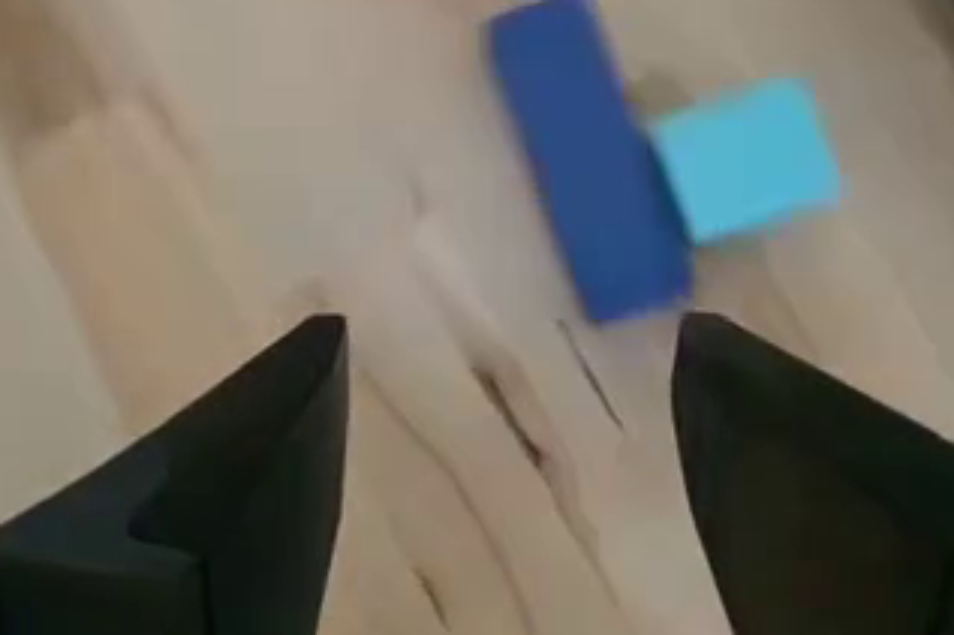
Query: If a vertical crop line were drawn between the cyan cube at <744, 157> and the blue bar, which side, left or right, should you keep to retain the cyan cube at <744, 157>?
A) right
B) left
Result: A) right
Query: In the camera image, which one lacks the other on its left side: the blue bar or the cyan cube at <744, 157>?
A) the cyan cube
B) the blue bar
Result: B) the blue bar
